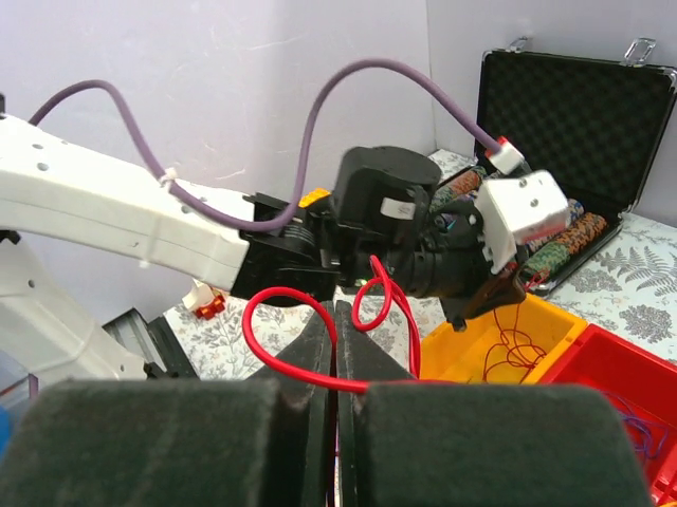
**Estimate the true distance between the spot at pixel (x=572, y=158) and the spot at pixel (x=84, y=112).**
Approximately 753 millimeters.

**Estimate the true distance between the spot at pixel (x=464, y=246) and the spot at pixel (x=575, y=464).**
Approximately 325 millimeters.

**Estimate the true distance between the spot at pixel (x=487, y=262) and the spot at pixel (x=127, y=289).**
Approximately 625 millimeters.

